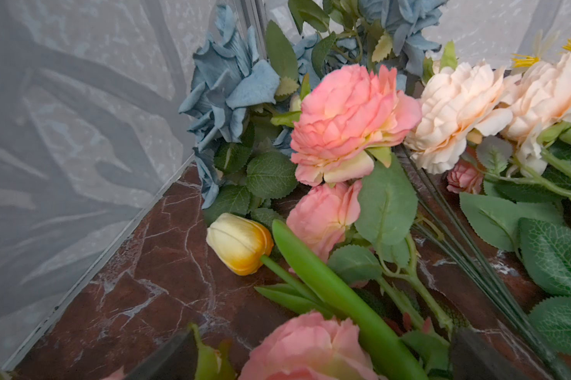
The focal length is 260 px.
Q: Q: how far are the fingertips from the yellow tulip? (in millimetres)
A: 88 mm
